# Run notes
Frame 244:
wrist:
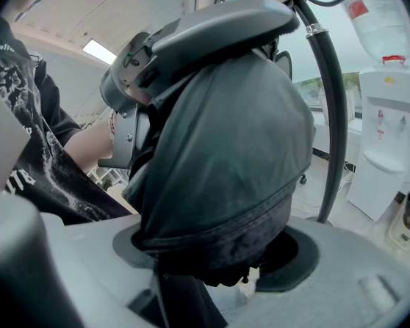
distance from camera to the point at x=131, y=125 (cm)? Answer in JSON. {"estimate_cm": 7.1}
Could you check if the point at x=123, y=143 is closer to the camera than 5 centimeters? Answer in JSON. {"estimate": false}
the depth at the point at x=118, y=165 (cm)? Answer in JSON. {"estimate_cm": 7.3}
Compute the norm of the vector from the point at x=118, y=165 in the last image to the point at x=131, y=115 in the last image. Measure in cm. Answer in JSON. {"estimate_cm": 3.8}
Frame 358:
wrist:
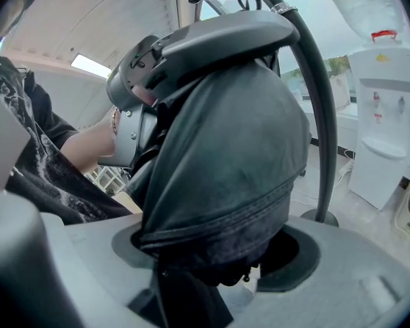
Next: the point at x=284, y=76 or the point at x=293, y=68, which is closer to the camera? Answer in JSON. {"estimate": "point at x=293, y=68"}
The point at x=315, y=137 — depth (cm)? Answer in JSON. {"estimate_cm": 77.4}
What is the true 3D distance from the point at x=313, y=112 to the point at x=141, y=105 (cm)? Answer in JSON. {"estimate_cm": 121.8}
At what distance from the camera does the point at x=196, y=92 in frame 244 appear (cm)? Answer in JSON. {"estimate_cm": 6.8}
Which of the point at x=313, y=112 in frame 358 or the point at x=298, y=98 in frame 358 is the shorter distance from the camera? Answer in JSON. {"estimate": "point at x=313, y=112 in frame 358"}
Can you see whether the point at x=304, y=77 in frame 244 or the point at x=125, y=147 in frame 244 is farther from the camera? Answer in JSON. {"estimate": "point at x=304, y=77 in frame 244"}
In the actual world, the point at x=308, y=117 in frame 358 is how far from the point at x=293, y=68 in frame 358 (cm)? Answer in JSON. {"estimate_cm": 59.2}
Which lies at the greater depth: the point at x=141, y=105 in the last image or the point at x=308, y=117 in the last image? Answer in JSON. {"estimate": "point at x=308, y=117 in the last image"}
